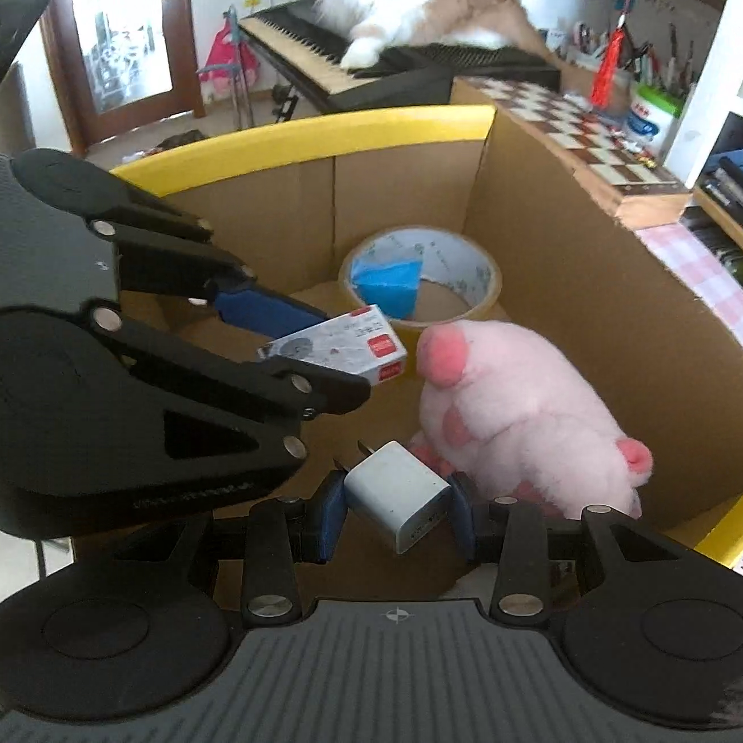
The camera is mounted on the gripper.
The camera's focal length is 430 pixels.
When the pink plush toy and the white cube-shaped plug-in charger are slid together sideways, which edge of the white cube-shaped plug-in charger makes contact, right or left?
right
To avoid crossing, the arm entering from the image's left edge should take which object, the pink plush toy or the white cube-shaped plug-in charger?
the white cube-shaped plug-in charger
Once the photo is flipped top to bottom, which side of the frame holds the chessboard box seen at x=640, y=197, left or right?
right
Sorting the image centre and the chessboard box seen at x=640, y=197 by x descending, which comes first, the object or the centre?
the object
